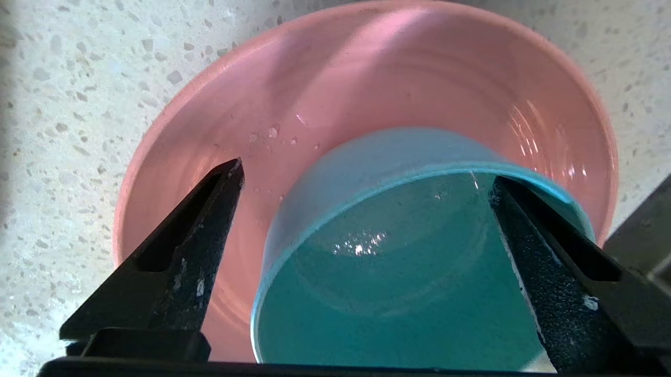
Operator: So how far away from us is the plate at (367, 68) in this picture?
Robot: Around 5.5 in
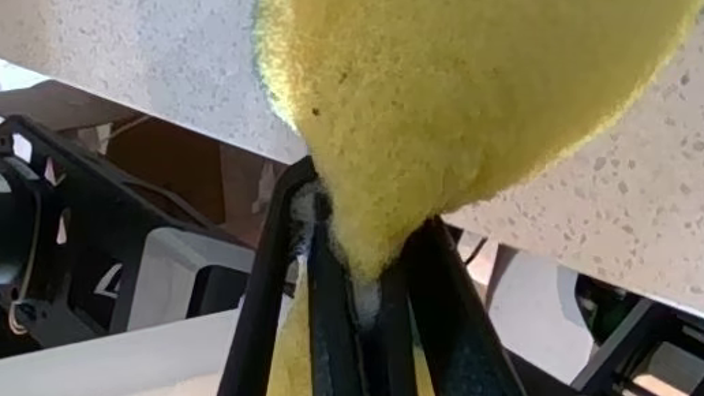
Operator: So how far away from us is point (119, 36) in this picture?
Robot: Around 19.1 in
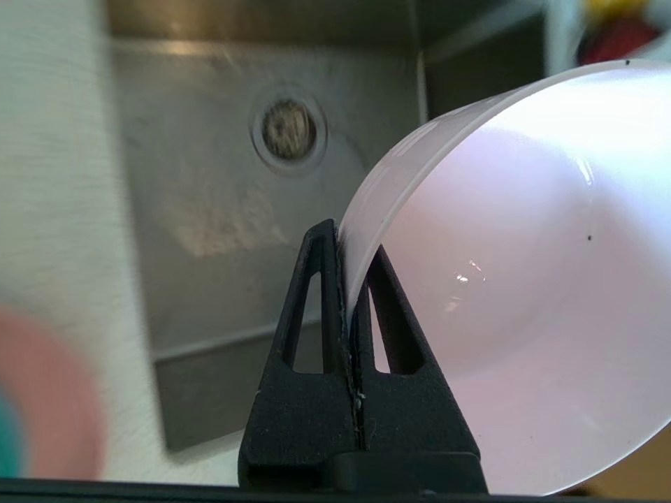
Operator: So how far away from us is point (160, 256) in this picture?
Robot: Around 21.0 in
